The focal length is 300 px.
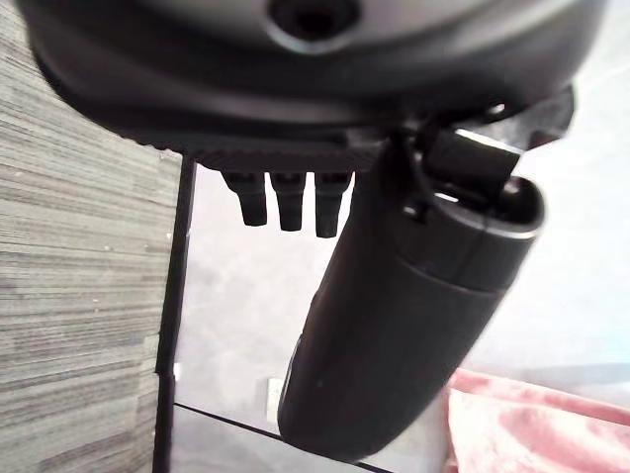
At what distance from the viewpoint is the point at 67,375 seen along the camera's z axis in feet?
1.948

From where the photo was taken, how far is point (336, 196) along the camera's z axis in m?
0.140

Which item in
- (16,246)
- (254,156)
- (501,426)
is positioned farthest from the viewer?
(16,246)

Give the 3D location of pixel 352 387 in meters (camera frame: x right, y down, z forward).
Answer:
(0.009, 0.035, 0.068)

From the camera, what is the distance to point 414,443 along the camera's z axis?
1.605ft

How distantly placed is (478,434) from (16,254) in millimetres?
805

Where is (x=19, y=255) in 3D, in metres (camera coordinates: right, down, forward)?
(-0.536, 0.035, 0.536)

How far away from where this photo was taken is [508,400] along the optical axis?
413 millimetres

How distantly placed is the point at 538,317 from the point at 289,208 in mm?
465

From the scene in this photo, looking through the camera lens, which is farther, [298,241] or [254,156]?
[298,241]

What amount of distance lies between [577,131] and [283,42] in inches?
22.47

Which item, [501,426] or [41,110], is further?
[41,110]

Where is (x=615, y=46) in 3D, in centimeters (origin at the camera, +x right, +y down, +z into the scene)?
(44.1, -28.0, 43.2)

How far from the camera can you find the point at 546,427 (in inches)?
14.90

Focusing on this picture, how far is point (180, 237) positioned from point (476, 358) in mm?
714

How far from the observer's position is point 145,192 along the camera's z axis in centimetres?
76.7

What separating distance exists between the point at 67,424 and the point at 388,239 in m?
0.832

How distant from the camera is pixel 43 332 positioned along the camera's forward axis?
1.842ft

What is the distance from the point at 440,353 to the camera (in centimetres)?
6.1

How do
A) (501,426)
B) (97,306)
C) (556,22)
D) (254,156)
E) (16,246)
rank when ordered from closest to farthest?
(556,22) → (254,156) → (501,426) → (16,246) → (97,306)

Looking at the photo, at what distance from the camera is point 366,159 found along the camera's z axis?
65 mm

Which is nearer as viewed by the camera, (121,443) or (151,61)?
(151,61)
